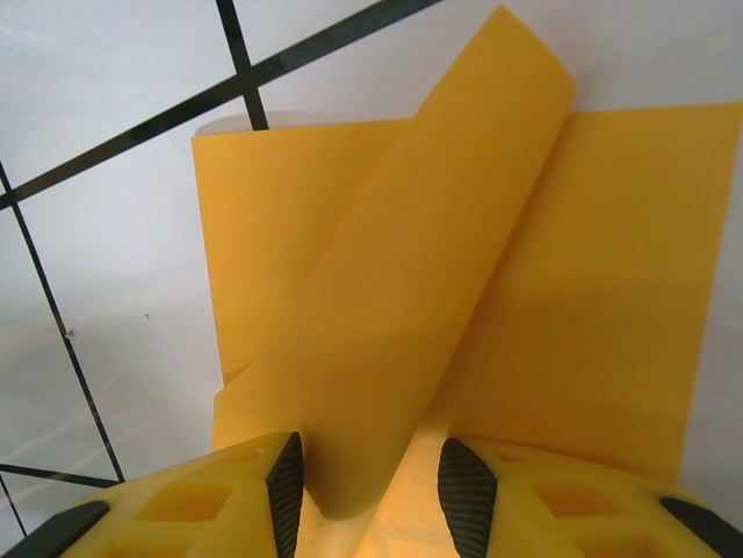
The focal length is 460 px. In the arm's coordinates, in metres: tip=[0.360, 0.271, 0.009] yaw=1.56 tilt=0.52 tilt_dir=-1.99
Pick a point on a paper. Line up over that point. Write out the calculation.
Paper: at (383, 291)
Spot straight below the gripper: (381, 453)
Offset right in the picture ≈ 0.003 m
Offset up in the picture ≈ 0.036 m
Picture right, in the arm's axes = (cos(yaw), sin(yaw)) = (cos(1.56), sin(1.56)) = (0.011, 1.000)
Picture up, in the arm's axes = (-sin(yaw), cos(yaw)) = (-1.000, 0.011)
Move = offset right × picture right + offset up × picture up = 0.003 × (0.011, 1.000) + 0.036 × (-1.000, 0.011) = (-0.036, 0.003) m
Target = tip + move = (0.360, 0.271) + (-0.036, 0.003) = (0.324, 0.274) m
Length of the move = √((-0.036)² + 0.003²) = 0.036 m
Already lined up (within 0.02 m)? 0.036 ≥ 0.02, so no
